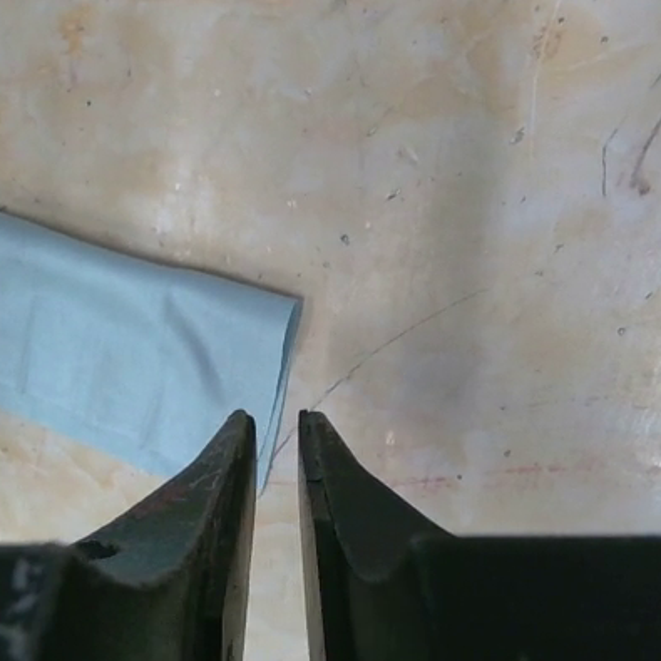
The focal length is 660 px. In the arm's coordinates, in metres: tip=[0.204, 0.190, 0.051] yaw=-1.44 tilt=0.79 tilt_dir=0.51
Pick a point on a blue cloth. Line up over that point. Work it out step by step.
Blue cloth: pixel (131, 353)
Spot straight below the gripper: (333, 383)
Error right in the image ≈ -0.066 m
Error up in the image ≈ 0.005 m
Image right, in the arm's axes = (cos(yaw), sin(yaw)) = (cos(-1.44), sin(-1.44)) = (0.130, -0.991)
Image up, in the arm's axes = (-sin(yaw), cos(yaw)) = (0.991, 0.130)
Move = error right · image right + error up · image up = -0.066 · (0.130, -0.991) + 0.005 · (0.991, 0.130) = (-0.004, 0.066) m
New position = tip + move = (0.204, 0.190) + (-0.004, 0.066) = (0.200, 0.256) m
Distance to move = √((-0.004)² + 0.066²) = 0.066 m
Already lined up (within 0.02 m)? 0.066 ≥ 0.02, so no
